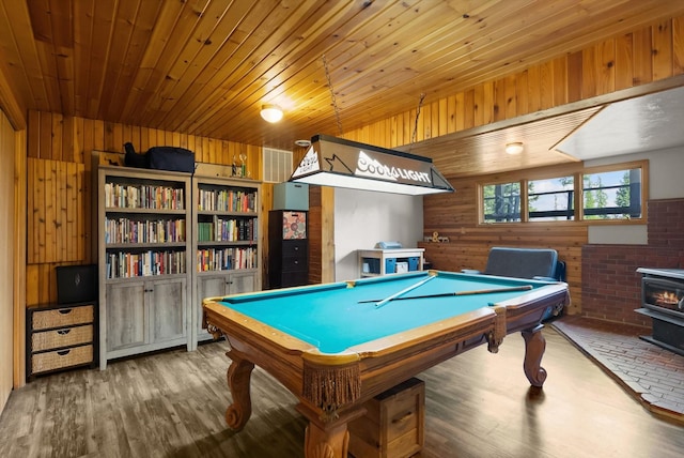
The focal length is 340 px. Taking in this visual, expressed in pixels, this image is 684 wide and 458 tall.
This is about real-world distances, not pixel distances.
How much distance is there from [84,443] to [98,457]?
23 centimetres

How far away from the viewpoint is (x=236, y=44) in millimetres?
2197

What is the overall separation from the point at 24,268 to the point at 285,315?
2697 millimetres

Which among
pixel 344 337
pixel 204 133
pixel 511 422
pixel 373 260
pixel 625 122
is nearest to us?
pixel 344 337

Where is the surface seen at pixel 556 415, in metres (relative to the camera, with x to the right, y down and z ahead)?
(1.47, 1.28, 2.32)

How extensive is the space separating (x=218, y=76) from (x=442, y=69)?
173 centimetres

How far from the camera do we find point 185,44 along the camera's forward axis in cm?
219

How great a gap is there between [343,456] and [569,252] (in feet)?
16.9

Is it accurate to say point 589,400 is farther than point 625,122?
No

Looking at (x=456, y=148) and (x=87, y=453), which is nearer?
(x=87, y=453)

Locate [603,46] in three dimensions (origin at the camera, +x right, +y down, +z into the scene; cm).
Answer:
(171, -119, 221)

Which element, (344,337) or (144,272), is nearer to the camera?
(344,337)

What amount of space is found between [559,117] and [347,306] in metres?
2.50

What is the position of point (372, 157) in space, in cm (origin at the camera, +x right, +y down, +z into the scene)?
(21, -48, 229)

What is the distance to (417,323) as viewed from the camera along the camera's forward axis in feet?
5.86

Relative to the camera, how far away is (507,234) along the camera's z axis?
19.2ft

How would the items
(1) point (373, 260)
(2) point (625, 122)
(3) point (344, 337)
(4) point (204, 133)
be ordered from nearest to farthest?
(3) point (344, 337)
(2) point (625, 122)
(4) point (204, 133)
(1) point (373, 260)

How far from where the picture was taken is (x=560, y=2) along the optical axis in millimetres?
1794

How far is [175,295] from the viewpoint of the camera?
3674 mm

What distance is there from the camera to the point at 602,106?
2592 mm

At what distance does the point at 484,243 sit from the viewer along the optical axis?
612 cm

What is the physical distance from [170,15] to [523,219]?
5.66 meters

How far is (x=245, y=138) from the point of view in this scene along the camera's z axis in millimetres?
4430
